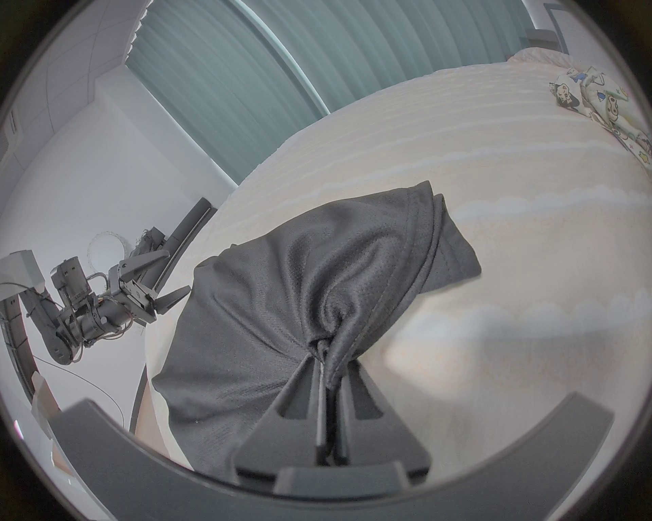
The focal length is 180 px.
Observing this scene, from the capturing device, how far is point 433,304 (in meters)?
0.08

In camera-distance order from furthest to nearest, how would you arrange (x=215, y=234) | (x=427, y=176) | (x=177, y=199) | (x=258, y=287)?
(x=177, y=199)
(x=215, y=234)
(x=258, y=287)
(x=427, y=176)

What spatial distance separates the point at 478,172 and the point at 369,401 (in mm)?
170

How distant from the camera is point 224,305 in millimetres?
183

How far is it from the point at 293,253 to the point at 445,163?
0.530 ft

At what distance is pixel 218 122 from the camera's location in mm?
1348

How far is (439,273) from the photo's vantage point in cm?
10.1

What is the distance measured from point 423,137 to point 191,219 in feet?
7.35

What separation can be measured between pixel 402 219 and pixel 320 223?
73 millimetres

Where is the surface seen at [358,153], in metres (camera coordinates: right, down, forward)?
(0.050, -0.160, 0.235)

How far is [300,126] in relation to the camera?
1.30 m

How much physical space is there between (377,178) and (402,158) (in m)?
0.04

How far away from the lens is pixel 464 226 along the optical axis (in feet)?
0.29

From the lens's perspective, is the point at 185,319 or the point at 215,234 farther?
the point at 215,234

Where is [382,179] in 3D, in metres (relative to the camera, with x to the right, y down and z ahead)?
(0.057, -0.080, 0.160)

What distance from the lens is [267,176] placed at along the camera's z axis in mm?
517

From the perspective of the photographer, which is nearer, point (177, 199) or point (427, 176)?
point (427, 176)

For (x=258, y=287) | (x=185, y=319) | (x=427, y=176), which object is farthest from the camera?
(x=185, y=319)

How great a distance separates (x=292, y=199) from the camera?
25.6 centimetres

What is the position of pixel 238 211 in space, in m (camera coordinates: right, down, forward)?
(-0.237, -0.136, 0.441)

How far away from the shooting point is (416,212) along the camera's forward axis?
127mm

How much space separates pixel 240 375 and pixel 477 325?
0.18m
